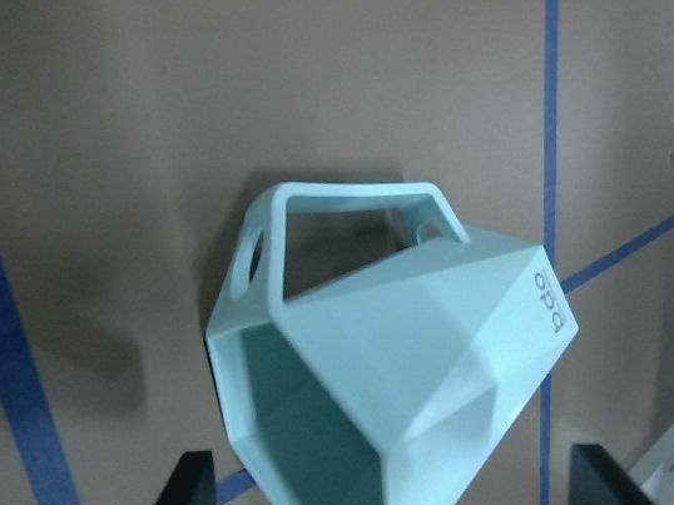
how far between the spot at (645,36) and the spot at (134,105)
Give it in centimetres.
29.1 cm
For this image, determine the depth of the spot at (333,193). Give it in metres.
0.179 m
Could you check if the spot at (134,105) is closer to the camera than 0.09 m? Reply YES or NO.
NO
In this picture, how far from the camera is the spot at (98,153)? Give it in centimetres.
15.1 cm
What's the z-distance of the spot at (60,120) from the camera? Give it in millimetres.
144 mm
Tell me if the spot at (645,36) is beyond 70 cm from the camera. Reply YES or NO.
NO
